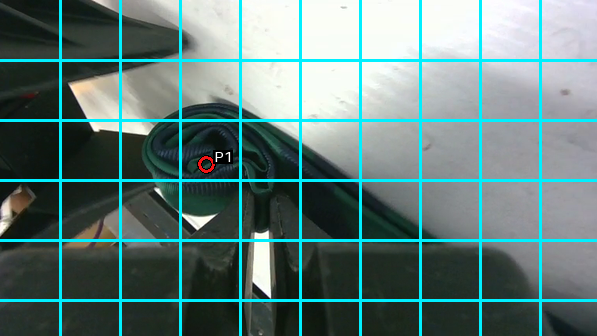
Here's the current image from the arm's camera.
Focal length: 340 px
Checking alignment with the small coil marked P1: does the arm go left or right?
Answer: Left for the small coil marked P1.
